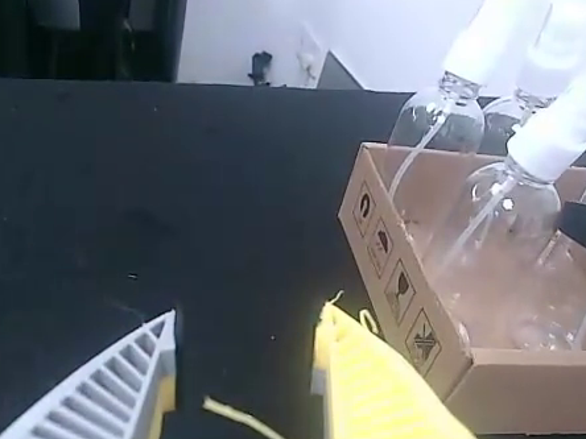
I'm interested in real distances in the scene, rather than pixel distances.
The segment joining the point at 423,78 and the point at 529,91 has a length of 33.0 inches.
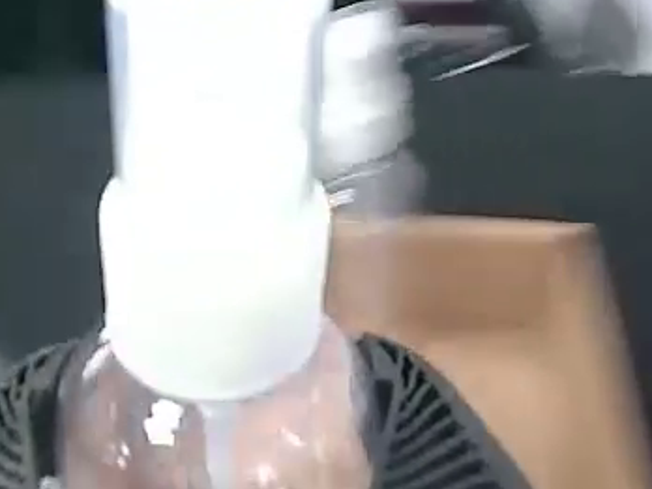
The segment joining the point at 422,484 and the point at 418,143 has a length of 12.3 inches.
